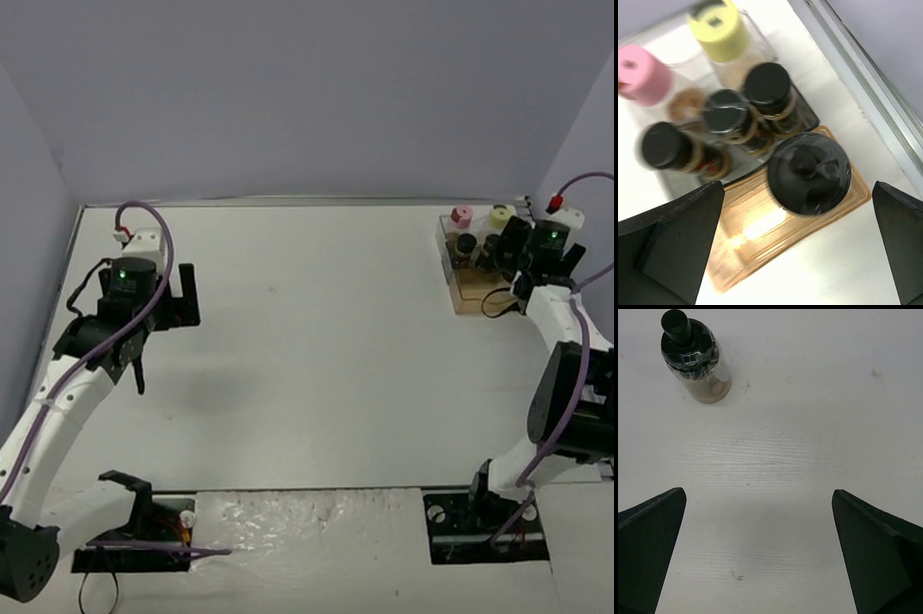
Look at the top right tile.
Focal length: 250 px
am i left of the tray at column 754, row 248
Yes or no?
no
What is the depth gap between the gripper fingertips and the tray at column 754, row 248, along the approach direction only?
19 mm from the fingertips.
